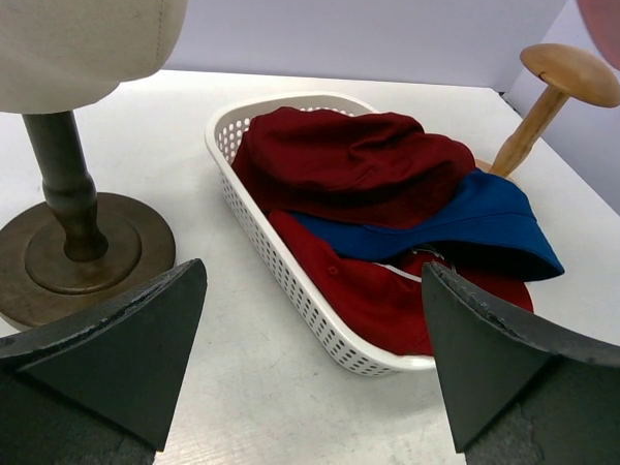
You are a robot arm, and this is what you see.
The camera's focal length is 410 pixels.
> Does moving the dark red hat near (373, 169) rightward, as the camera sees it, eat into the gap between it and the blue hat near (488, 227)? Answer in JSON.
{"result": "yes"}
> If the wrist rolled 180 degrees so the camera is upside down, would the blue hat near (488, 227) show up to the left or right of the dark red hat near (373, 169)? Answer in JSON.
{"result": "left"}
